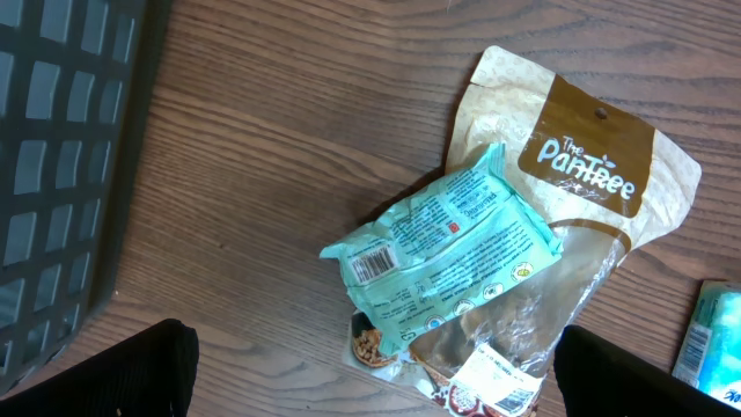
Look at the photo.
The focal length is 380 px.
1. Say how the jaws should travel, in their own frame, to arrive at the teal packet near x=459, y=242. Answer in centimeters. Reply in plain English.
The hand-frame displacement from the fingertips to the teal packet near x=459, y=242 is 5.0 cm right, 3.9 cm down and 11.4 cm forward.
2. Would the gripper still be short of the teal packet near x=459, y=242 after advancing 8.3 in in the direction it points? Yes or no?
no
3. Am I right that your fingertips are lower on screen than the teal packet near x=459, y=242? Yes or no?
Yes.
